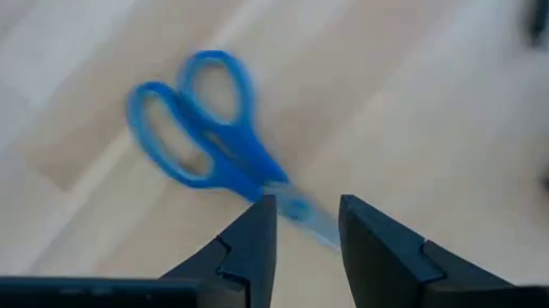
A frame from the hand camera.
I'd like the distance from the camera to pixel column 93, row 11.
19.8 cm
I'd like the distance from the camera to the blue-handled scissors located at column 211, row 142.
19.5 cm
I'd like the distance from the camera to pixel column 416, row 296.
5.9 cm
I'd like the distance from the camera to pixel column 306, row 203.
20.4 cm
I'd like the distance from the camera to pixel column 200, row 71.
19.9 cm
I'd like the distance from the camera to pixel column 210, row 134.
19.5 cm
